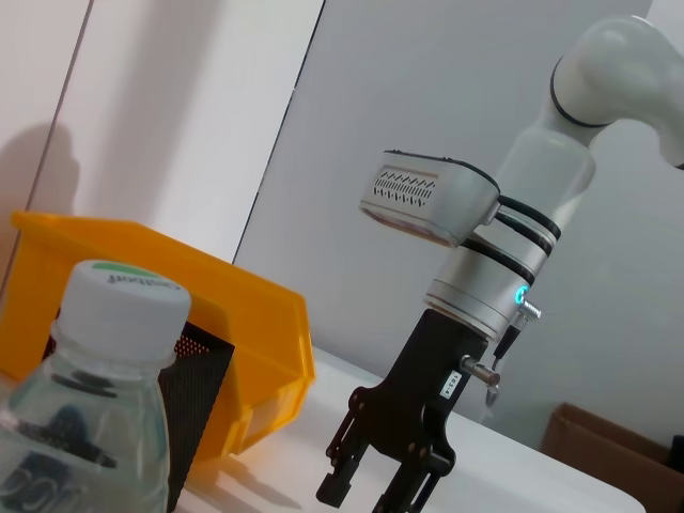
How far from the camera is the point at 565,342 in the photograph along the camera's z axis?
2675 millimetres

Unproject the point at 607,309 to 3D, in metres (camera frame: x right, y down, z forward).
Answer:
(1.089, 0.198, 2.627)

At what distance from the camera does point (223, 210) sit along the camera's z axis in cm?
85.3

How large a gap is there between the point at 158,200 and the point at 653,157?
92.94 inches

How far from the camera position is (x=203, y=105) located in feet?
2.373

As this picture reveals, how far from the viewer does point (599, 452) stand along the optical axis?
240.4cm

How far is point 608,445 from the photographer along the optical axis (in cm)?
239.0

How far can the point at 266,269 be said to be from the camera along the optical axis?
92.5 cm

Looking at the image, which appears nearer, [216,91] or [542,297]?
[216,91]

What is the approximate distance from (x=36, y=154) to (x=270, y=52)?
372mm

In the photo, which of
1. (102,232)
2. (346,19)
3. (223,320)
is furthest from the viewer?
(346,19)

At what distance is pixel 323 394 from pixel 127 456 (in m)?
0.539

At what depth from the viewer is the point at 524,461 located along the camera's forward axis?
72.6 cm

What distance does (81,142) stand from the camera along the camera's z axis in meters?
0.575

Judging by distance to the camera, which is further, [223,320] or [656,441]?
[656,441]

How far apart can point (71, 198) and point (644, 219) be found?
2462mm

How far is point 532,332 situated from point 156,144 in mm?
2303

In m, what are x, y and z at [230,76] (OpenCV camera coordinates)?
(-0.121, -0.212, 0.753)

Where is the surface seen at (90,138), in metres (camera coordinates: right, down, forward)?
(-0.217, -0.108, 0.581)

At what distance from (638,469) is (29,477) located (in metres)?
2.576

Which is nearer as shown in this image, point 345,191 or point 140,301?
point 140,301

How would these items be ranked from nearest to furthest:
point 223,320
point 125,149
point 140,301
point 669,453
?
1. point 140,301
2. point 223,320
3. point 125,149
4. point 669,453

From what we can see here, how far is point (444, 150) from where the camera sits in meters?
0.861
